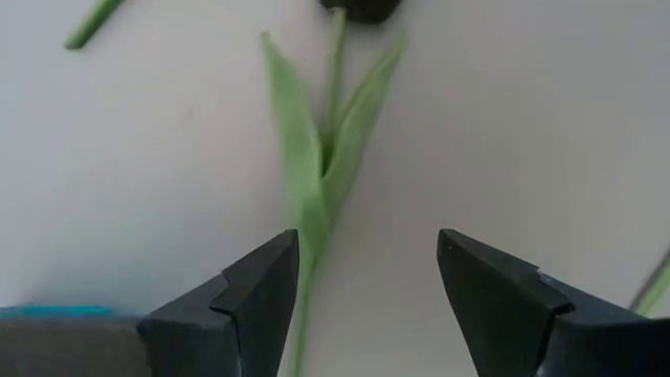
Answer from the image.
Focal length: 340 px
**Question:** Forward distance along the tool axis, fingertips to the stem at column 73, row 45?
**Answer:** 4.7 cm

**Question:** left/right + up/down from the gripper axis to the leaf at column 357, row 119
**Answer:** left 0.2 cm, up 3.6 cm

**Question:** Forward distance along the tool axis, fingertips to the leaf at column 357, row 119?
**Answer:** 4.4 cm

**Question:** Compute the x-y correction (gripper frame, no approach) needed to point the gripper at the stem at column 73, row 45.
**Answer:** left 11.4 cm, up 6.4 cm

